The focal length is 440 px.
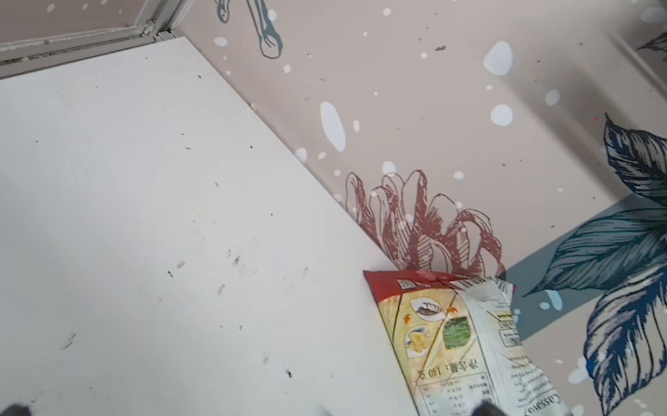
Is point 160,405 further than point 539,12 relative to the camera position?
No

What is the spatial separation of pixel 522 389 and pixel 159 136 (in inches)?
16.42

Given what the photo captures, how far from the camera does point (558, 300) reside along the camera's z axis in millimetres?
636

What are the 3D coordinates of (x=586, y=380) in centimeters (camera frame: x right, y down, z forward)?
(31.4, 20.4, 66.8)

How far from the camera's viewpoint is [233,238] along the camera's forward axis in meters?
0.411

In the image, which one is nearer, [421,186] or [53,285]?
[53,285]

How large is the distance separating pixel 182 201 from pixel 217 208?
39mm

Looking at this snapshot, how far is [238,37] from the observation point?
0.582m

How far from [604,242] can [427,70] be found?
0.277 m

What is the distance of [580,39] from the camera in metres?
0.515

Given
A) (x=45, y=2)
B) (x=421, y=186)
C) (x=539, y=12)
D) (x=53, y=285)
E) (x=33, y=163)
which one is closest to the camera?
(x=53, y=285)

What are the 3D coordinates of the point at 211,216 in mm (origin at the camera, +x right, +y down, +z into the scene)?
(-116, 7, 406)

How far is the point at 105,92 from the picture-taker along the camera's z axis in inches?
15.25

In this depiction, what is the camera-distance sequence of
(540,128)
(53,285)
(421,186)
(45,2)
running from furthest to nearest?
(421,186) > (540,128) > (45,2) > (53,285)

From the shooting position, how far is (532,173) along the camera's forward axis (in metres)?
0.581

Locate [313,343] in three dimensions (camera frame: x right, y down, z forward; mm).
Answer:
(-22, 113, 416)

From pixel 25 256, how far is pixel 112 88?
200 mm

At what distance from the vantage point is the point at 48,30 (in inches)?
16.79

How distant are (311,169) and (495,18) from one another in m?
0.277

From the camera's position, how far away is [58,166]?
12.14 inches

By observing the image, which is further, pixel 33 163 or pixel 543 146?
pixel 543 146

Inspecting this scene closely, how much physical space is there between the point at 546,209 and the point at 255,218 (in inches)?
14.06

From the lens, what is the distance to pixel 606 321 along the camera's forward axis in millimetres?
632
